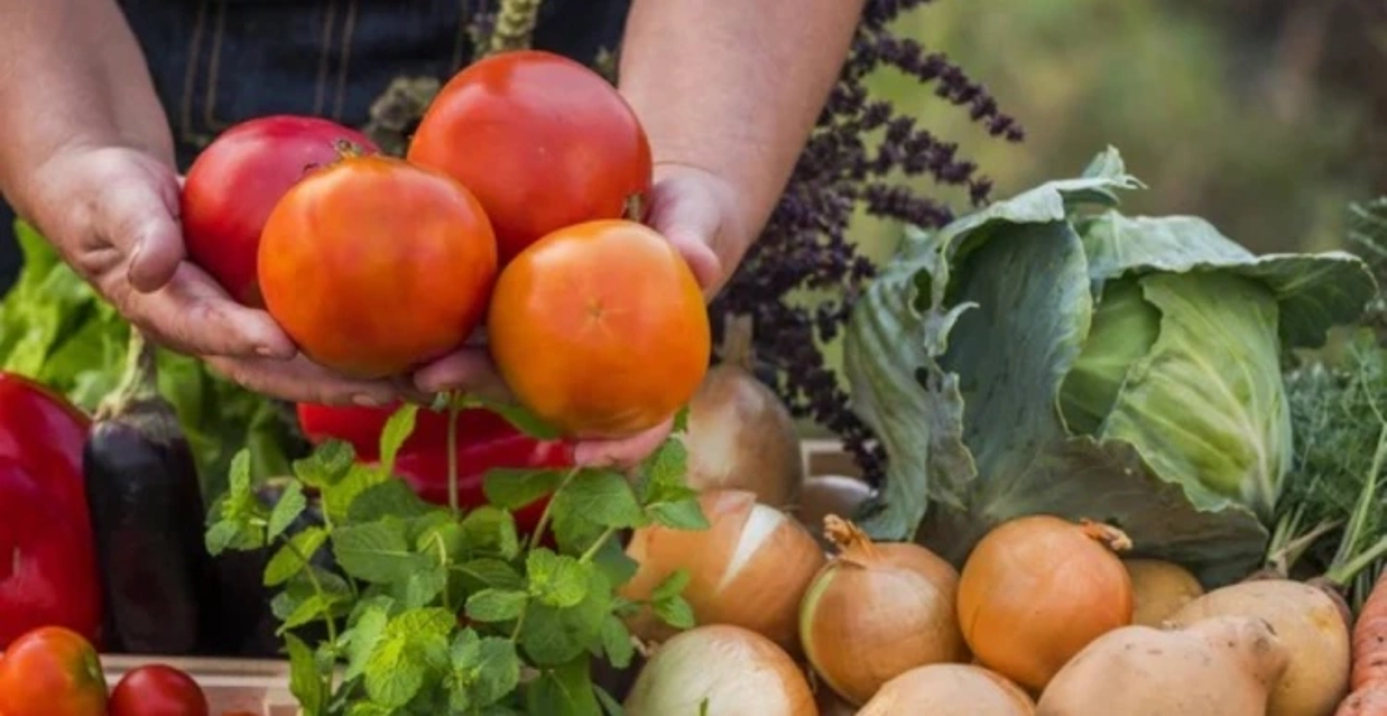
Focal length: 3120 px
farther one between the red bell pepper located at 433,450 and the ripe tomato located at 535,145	The red bell pepper
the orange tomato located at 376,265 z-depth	1.1 meters
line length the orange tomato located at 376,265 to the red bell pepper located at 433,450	0.3 meters
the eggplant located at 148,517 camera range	1.4 meters
